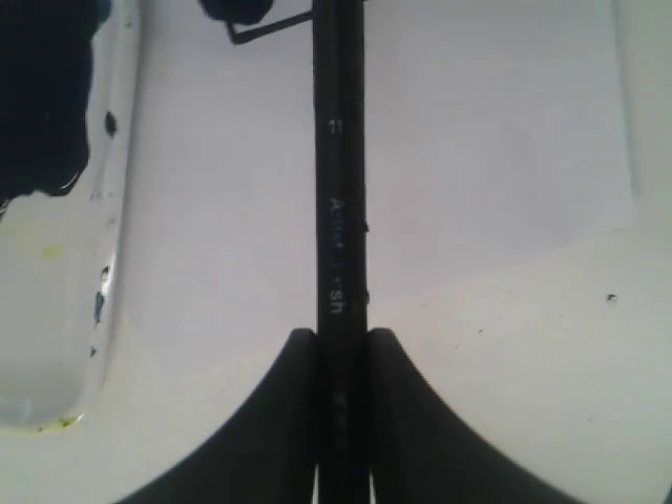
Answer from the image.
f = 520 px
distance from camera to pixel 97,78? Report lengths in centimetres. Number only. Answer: 18.5
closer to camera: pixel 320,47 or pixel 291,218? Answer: pixel 320,47
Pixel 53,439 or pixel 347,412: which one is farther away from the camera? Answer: pixel 53,439
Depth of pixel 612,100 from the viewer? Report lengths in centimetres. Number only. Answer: 20.2
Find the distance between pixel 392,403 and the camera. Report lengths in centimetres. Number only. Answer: 8.5
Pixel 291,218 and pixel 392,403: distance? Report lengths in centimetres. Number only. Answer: 13.0
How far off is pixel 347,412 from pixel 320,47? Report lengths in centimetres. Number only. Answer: 7.0
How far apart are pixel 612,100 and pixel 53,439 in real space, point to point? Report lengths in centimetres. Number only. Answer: 27.3
